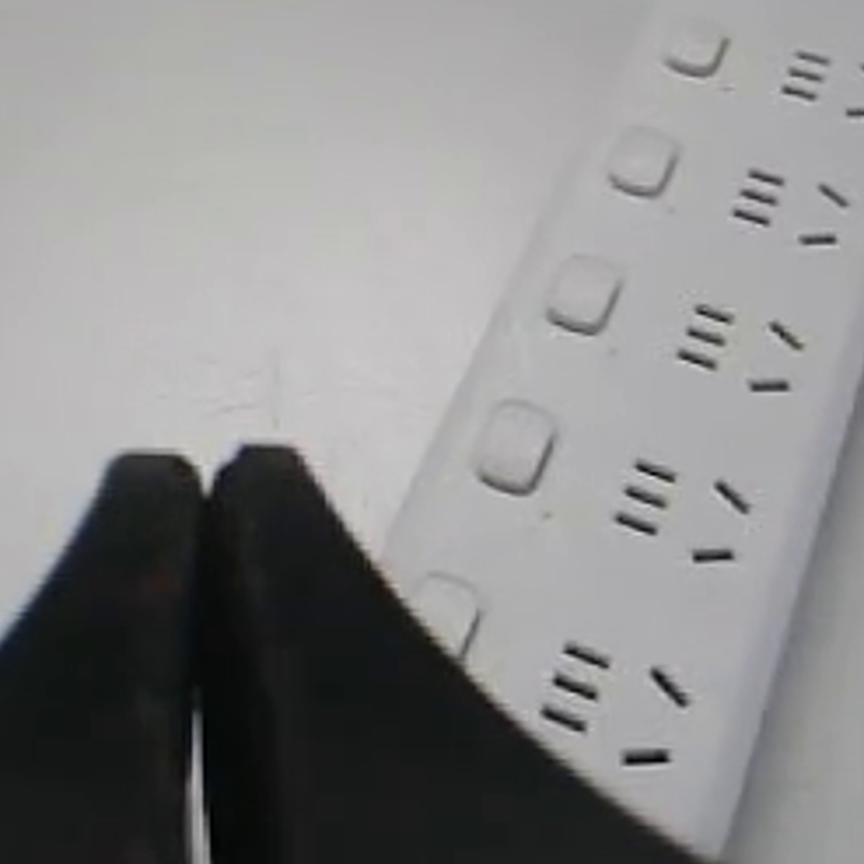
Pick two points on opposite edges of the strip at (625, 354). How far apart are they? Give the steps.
True span ≈ 6.9 cm
Opposite edges: (495, 316), (847, 421)
Span in pixels = √((847 − 495)² + (421 − 316)²) = 367 px
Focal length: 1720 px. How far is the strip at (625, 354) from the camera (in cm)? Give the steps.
Depth = focal length × true span / span in pixels = 1720 × 6.9 / 367 = 32.3 cm
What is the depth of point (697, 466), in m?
0.33
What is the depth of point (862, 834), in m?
0.31
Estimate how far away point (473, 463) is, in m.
0.33
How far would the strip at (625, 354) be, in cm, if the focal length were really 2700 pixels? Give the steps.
Depth = focal length × true span / span in pixels = 2700 × 6.9 / 367 = 50.8 cm
